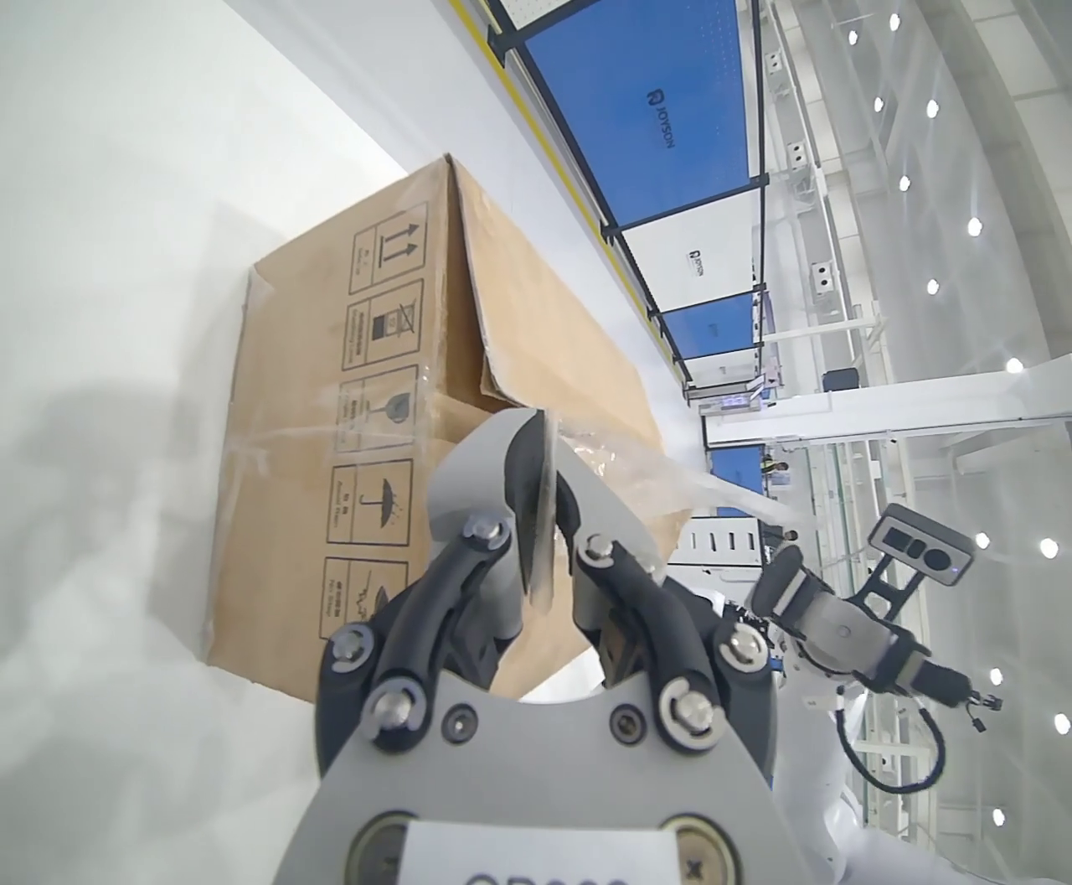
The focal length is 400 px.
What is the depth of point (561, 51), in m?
1.805
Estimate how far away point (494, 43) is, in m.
1.750
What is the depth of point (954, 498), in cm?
529.5
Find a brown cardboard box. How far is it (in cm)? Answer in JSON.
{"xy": [378, 323], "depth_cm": 18.3}
